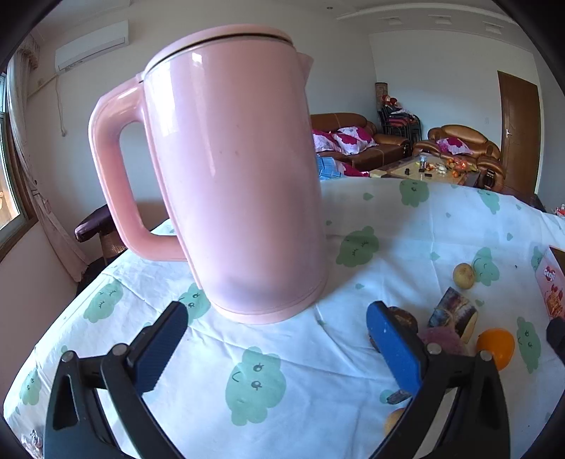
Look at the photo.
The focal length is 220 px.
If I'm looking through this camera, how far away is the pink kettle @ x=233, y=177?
About 5.0 in.
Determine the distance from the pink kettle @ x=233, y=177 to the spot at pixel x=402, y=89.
About 185.2 in.
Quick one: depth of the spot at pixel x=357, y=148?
About 88.8 in.
